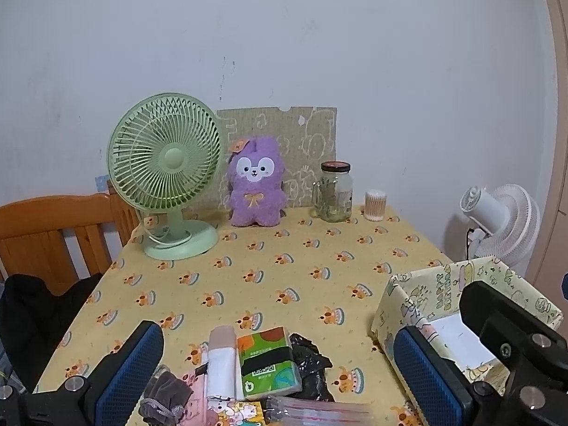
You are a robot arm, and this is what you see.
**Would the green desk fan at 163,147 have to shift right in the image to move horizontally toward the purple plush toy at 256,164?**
yes

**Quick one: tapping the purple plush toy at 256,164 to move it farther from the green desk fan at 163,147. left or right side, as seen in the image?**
left

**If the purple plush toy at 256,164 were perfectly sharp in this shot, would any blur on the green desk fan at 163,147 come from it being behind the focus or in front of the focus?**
in front of the focus

